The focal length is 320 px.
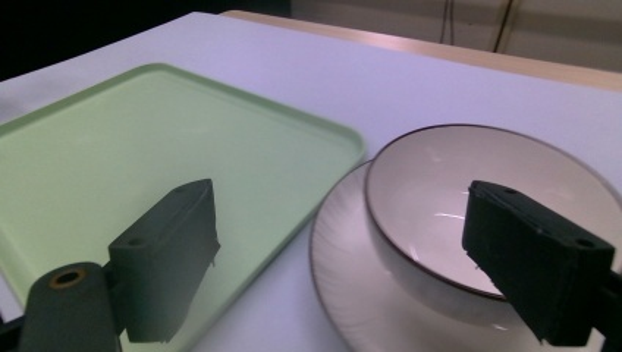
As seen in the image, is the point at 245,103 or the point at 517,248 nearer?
the point at 517,248

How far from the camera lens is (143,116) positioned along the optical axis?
0.373 m

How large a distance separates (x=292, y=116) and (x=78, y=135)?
0.242m

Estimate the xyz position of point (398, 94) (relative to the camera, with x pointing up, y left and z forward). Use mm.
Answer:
(95, -103, 372)

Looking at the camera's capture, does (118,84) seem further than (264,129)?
Yes

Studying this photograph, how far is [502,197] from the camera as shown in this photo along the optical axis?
85 mm

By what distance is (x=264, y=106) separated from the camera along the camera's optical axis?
361mm

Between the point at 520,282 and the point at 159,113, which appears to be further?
the point at 159,113

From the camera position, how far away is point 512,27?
1.272m

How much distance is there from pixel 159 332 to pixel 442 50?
0.585 m

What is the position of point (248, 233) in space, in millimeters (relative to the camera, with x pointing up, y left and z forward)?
(-43, 45, 234)

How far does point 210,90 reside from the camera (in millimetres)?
406

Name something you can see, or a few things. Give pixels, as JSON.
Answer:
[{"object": "white dark-rimmed bowl", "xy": [446, 220]}]

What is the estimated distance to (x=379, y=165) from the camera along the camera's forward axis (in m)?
0.177

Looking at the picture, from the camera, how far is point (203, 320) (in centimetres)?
18.9

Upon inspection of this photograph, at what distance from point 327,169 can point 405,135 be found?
0.335 ft

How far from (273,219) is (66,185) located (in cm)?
20.6

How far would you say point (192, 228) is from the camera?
3.09 inches
